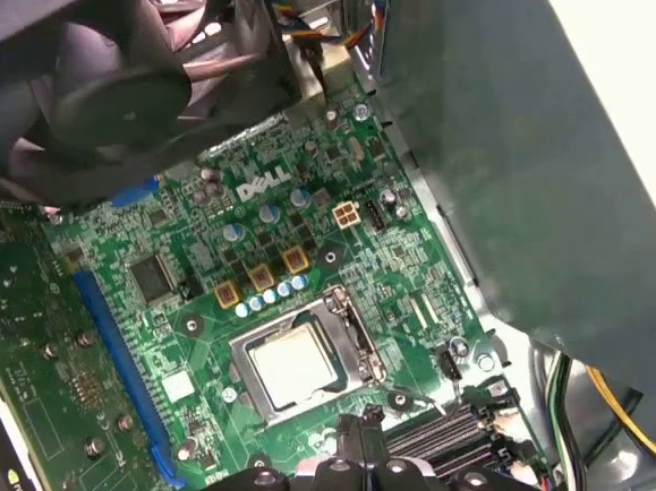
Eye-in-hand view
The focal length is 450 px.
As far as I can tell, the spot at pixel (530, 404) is 0.22 meters from the camera.
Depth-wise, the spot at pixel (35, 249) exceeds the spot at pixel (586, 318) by 0.08 meters.
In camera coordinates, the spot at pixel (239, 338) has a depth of 0.21 meters.
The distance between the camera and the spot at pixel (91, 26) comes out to 0.09 meters.
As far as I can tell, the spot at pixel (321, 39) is 0.17 meters from the camera.
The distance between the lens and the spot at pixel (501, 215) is 0.14 meters.
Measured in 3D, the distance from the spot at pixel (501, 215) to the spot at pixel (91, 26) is 0.12 meters.
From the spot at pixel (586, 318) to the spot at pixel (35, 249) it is 0.21 meters.
